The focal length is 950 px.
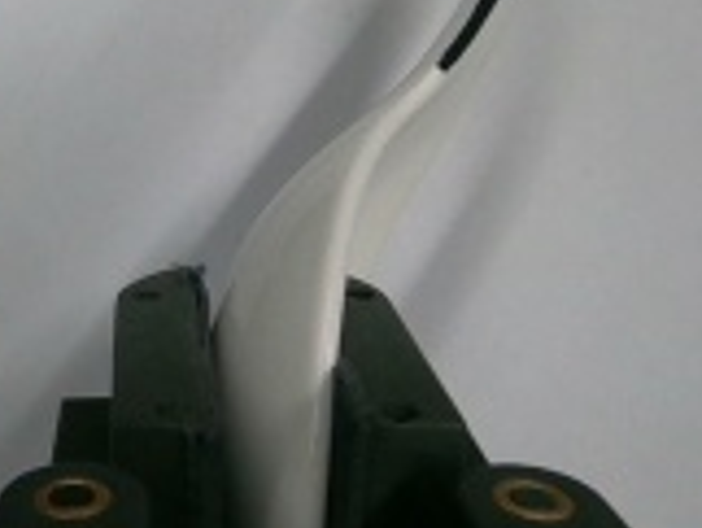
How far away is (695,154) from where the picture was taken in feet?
0.588

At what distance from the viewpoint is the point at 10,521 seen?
66mm

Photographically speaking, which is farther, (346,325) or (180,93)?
(180,93)

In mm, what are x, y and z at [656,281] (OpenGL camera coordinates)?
(48, -3, -166)

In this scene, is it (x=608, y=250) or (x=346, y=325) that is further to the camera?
(x=608, y=250)

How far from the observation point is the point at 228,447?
0.092 m

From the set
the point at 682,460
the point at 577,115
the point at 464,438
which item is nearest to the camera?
the point at 464,438

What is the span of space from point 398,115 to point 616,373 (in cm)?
6.5

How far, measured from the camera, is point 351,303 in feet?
0.342

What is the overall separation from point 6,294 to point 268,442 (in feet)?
0.221

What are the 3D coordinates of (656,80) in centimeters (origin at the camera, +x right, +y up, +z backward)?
(5.3, 3.3, -18.5)

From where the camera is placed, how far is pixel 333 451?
0.281 ft

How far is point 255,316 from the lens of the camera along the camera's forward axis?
0.319 feet

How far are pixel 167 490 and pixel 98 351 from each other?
0.065 metres

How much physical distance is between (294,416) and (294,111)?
0.085 meters

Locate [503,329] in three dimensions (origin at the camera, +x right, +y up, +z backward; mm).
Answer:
(23, -10, -156)

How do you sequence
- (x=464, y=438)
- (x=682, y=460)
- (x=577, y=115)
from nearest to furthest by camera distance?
(x=464, y=438) < (x=682, y=460) < (x=577, y=115)

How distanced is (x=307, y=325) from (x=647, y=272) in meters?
0.088

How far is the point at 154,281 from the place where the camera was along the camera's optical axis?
0.113 m

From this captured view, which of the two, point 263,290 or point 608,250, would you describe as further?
point 608,250

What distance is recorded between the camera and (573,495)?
0.076 m

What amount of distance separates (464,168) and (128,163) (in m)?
0.057

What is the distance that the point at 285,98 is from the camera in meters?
0.166
